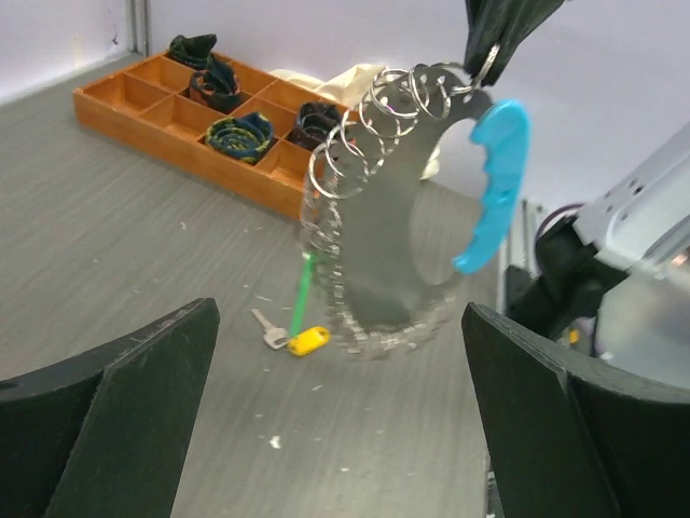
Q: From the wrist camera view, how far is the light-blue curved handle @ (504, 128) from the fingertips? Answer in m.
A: Around 0.121 metres.
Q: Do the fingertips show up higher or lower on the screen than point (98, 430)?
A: Higher.
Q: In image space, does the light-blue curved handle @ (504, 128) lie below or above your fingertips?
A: Above.
